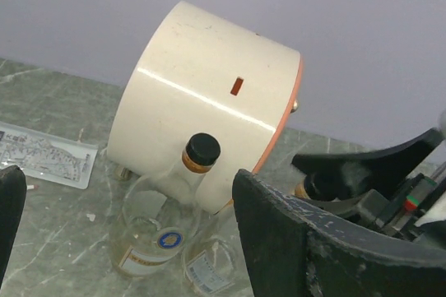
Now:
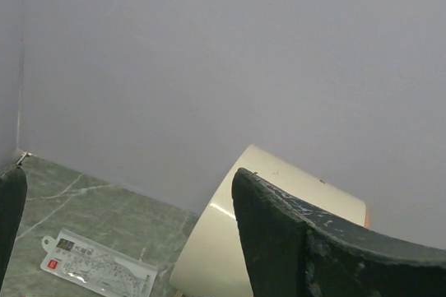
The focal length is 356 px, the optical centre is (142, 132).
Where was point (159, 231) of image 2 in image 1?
[96, 111]
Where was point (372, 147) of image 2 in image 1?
out of view
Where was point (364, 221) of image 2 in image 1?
[296, 75]
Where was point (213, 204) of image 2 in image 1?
[140, 69]
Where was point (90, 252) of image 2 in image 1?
[23, 139]
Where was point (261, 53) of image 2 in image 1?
out of view
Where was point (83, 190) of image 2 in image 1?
[9, 77]
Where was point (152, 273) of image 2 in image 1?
[92, 152]
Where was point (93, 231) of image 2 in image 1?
[25, 118]
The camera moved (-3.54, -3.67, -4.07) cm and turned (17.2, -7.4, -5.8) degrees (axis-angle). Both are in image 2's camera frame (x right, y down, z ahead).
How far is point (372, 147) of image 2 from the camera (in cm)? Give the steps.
In image 1: out of view, so can't triangulate
Depth by eye ~ 55.9 cm
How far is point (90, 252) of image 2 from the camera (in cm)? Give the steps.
In image 1: (23, 139)
Lens distortion: small
With the camera's turn undone = (23, 139) rotated by (-17.2, 7.4, 5.8) degrees = (63, 237)
Parallax in x = 63 - 90 = -27 px
Pixels from centre = 63 - 142 = -79 px
Depth = (focal length * move right - pixels from centre * move ahead) / parallax = (356 * (-3.54) - (-79) * (-4.07)) / (-27) = (-1260.24 - 321.53) / (-27) = -1581.77 / (-27) = 58.6 cm
